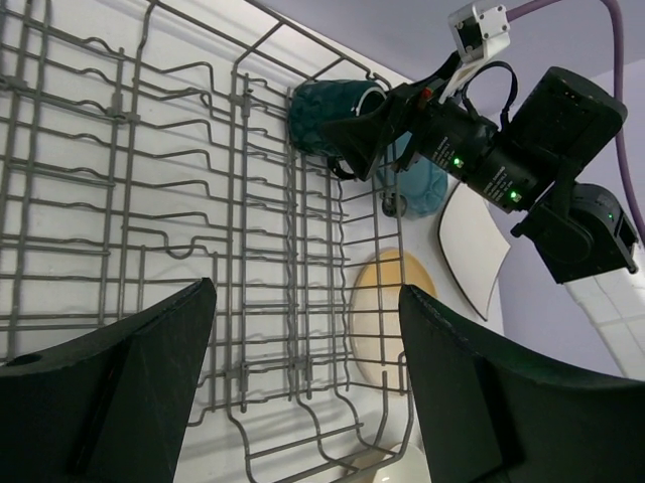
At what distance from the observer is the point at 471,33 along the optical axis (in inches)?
12.07

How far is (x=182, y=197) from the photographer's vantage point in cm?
37.9

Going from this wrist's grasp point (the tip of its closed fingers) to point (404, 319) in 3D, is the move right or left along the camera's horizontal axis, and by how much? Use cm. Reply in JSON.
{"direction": "right", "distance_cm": 3.6}

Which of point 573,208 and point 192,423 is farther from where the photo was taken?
point 192,423

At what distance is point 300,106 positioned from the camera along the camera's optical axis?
0.45 metres

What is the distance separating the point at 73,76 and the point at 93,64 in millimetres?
22

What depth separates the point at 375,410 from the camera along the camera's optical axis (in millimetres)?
524

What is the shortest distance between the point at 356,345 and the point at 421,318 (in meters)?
0.41

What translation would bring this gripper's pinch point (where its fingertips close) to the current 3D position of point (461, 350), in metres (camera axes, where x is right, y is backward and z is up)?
(0.036, 0.064, -0.005)

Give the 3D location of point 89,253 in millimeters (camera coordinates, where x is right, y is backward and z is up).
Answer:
(-187, -316, -7)

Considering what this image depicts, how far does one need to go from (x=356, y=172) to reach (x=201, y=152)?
0.499 ft

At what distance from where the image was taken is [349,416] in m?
0.49

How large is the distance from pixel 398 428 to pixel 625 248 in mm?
374

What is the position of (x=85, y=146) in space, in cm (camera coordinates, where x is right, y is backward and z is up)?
(-19.7, -32.6, 8.2)

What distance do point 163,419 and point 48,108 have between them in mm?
313

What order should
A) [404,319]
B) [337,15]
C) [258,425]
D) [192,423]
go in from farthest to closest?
[337,15]
[258,425]
[192,423]
[404,319]

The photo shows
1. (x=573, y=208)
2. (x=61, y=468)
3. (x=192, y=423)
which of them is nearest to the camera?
(x=61, y=468)

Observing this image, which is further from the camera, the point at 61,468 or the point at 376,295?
the point at 376,295

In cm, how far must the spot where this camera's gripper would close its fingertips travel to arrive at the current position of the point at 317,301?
33.3

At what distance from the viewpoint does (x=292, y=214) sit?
0.47 m

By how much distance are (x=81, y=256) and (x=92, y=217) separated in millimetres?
33

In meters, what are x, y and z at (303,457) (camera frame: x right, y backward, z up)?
(-0.019, -0.437, -0.238)

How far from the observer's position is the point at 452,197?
0.72 m

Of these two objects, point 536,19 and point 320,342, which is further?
point 536,19

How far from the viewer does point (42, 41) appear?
314mm

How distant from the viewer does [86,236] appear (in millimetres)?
318

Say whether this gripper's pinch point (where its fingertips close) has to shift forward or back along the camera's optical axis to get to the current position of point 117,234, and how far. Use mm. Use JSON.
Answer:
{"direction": "forward", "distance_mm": 185}
